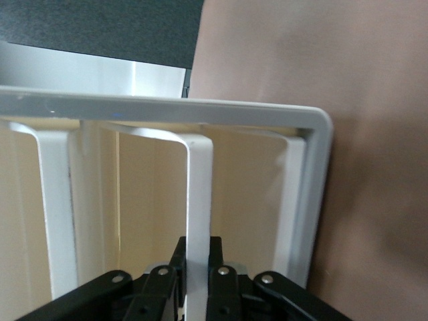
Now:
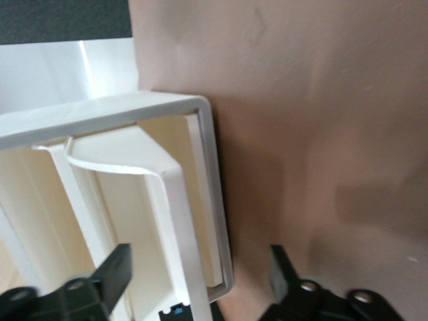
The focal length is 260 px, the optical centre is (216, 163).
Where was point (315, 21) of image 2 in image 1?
out of view
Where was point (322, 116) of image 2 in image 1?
out of view
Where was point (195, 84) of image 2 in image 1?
[294, 98]
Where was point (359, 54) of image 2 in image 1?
out of view
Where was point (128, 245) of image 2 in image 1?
on the gripper
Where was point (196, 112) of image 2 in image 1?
[305, 136]
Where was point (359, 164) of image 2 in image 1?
out of view
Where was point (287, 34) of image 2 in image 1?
out of view
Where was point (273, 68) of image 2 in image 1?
out of view
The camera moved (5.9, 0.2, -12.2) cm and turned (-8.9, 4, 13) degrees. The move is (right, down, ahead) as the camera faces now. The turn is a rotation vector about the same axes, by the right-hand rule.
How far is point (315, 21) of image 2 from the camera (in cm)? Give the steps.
Same point in image 1: out of view, so can't triangulate
Depth ~ 14.3 cm
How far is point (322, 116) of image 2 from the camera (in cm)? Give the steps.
Same point in image 1: out of view, so can't triangulate
Depth ~ 15.5 cm
